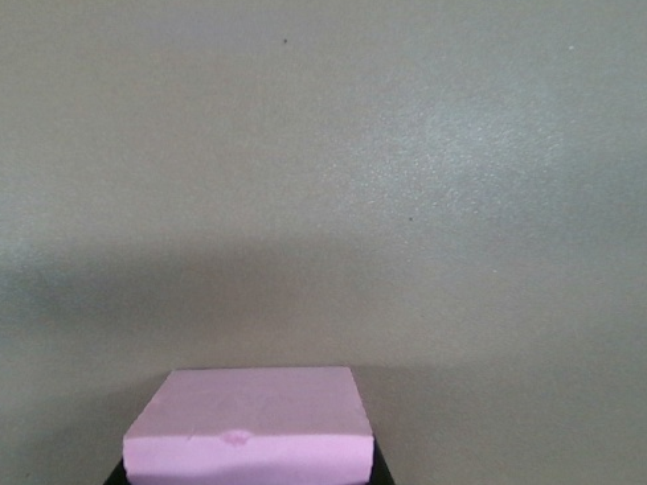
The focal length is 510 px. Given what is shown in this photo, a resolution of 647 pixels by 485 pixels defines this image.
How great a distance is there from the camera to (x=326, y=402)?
14.4 centimetres

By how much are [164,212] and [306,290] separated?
56 mm

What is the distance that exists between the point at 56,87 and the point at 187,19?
0.051 meters

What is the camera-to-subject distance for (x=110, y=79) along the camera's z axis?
17.3cm

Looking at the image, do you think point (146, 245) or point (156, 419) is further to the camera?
point (146, 245)

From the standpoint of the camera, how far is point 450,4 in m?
0.180

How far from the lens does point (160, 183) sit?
17.5 centimetres

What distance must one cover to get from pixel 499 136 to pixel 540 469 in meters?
0.120

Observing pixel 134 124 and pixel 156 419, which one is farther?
pixel 134 124

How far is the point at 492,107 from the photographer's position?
0.181m

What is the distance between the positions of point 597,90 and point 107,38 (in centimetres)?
16.9

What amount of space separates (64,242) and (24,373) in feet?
0.163

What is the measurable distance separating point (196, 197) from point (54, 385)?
0.278 ft

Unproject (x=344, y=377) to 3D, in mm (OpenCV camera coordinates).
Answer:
(7, 45, 168)

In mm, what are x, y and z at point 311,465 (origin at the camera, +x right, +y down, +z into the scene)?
(-3, 53, 119)

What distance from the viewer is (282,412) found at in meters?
0.135

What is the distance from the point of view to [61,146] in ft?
0.566

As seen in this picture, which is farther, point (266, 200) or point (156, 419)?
point (266, 200)

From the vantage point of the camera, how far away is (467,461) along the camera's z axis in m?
0.184

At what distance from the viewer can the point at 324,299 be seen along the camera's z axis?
0.589ft

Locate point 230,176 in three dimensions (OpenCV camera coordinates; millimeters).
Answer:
(-32, -23, 176)
